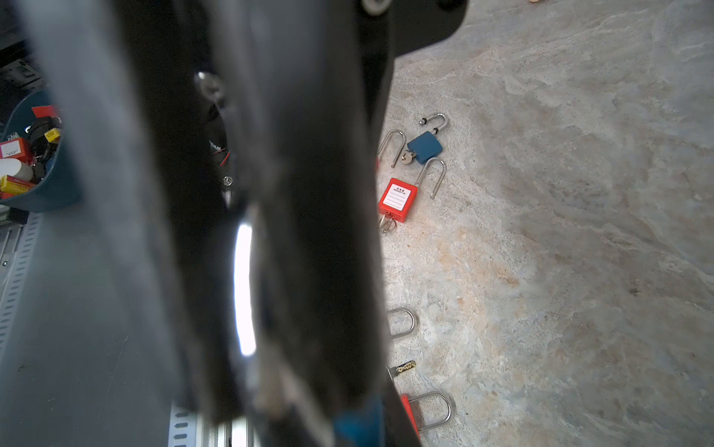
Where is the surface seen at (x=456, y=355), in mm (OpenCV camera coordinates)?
(128, 121, 286)

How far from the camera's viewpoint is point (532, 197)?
1.044 ft

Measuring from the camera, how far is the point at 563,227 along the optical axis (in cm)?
30.1

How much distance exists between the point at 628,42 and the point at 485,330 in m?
0.430

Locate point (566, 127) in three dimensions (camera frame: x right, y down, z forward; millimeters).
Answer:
(298, -141, 335)

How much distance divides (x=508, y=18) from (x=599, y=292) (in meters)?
0.411

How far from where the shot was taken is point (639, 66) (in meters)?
0.339

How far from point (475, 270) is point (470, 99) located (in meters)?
0.247

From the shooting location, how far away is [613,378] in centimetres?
25.1

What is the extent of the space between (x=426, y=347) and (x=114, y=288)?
489mm

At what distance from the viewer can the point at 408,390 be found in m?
0.286

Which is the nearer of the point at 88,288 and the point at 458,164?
the point at 458,164

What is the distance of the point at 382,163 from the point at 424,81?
15.5cm

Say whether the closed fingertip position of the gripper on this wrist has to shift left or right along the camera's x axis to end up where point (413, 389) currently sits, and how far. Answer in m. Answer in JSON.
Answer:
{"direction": "right", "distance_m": 0.080}

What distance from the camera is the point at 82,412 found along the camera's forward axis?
0.359m

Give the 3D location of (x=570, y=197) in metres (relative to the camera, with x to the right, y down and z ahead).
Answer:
(0.279, -0.050, 0.309)

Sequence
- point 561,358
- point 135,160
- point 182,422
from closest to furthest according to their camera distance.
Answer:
point 135,160, point 561,358, point 182,422

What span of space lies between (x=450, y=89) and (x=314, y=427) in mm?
466

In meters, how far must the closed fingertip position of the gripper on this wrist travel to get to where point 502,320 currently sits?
0.267

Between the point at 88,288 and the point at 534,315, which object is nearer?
the point at 534,315

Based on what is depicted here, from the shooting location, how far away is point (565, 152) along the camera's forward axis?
12.84 inches

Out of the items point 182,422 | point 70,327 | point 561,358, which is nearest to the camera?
point 561,358

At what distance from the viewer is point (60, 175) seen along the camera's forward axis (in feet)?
1.452

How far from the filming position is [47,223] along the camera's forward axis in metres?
0.490

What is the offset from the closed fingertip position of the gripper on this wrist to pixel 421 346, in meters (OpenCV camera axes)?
(0.092, 0.066, 0.202)

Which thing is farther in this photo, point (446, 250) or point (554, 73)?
point (554, 73)

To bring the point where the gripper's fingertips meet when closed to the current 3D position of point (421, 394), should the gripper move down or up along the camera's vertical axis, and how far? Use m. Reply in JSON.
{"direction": "down", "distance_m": 0.110}
